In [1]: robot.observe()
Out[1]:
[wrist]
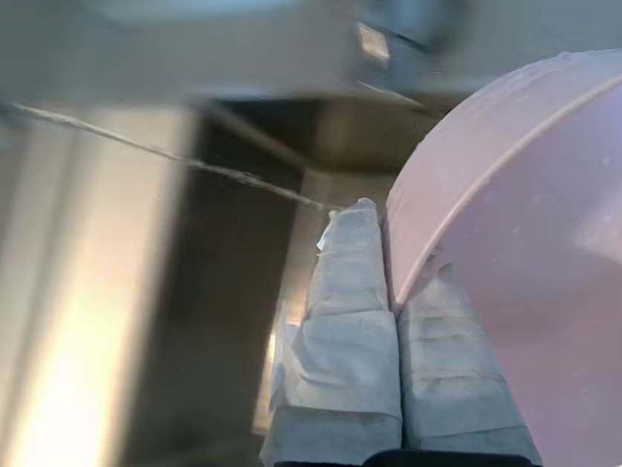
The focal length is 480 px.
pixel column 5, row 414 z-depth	21.4 inches
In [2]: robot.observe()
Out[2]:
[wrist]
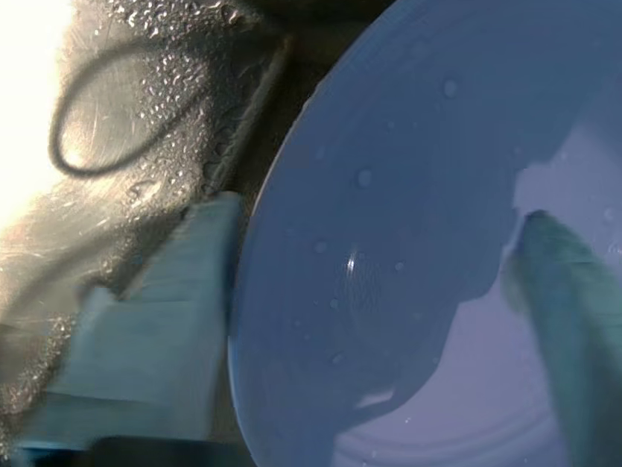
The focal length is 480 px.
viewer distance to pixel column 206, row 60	12.6 inches
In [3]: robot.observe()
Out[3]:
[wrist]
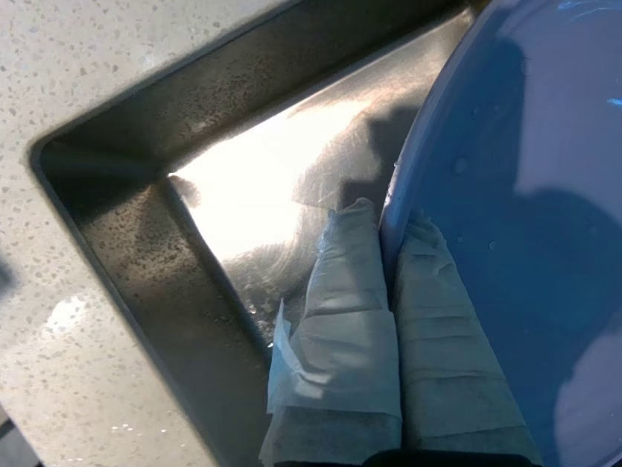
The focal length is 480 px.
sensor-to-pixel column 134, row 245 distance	15.6 inches
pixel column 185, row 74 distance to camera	13.0 inches
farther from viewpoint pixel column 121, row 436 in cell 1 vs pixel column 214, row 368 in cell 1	pixel column 214, row 368 in cell 1
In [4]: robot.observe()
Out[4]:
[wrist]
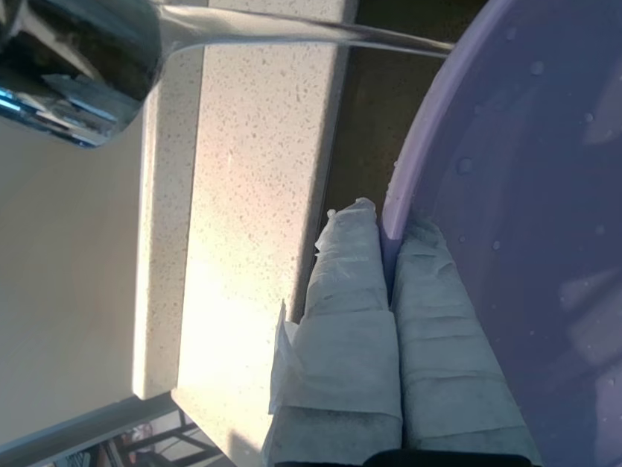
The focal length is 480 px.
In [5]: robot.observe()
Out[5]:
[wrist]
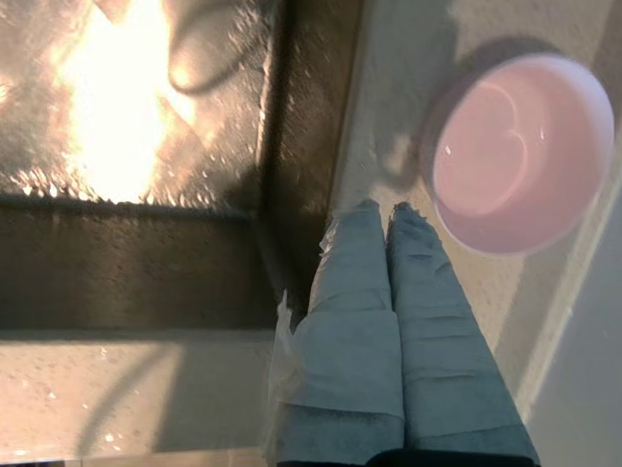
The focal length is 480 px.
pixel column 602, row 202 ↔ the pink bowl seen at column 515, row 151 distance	2.9 inches
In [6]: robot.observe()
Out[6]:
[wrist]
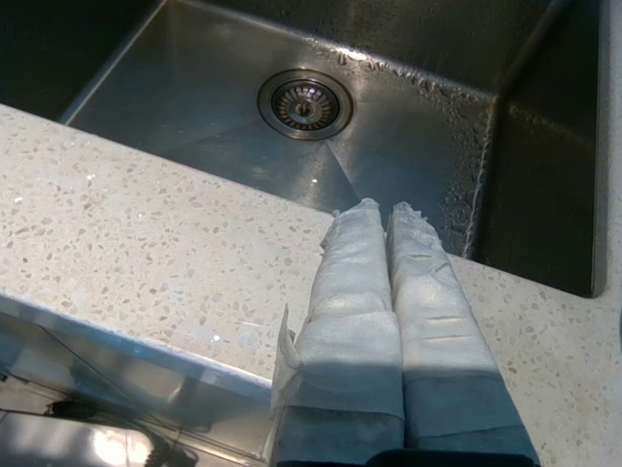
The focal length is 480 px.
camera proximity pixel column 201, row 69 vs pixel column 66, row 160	pixel column 66, row 160
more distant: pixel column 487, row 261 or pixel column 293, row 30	pixel column 293, row 30
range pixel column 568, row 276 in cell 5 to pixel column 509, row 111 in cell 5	5.5 inches
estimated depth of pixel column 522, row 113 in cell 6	20.5 inches
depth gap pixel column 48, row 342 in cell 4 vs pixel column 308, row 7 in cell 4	3.6 inches
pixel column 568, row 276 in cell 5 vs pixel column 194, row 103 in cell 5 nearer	pixel column 568, row 276 in cell 5
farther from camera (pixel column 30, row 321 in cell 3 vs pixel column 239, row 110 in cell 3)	pixel column 239, row 110 in cell 3
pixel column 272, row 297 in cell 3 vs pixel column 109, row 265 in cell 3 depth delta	8.3 inches
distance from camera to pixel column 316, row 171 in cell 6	21.8 inches
